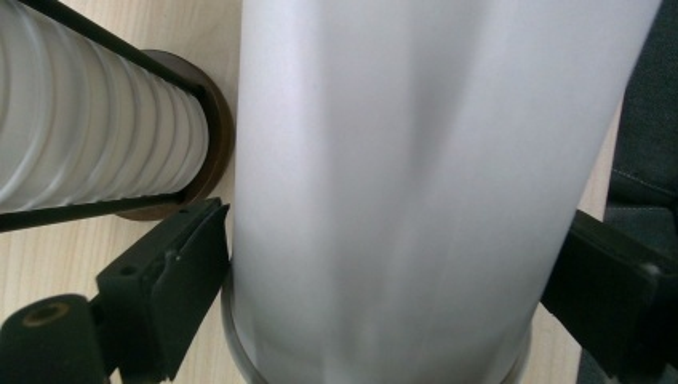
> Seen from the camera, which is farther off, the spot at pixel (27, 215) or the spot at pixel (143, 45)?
Farther: the spot at pixel (143, 45)
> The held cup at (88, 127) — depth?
13.0 cm, roughly.
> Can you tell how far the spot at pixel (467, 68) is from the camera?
Maybe 4.1 cm.
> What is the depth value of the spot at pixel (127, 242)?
22.6 cm from the camera.
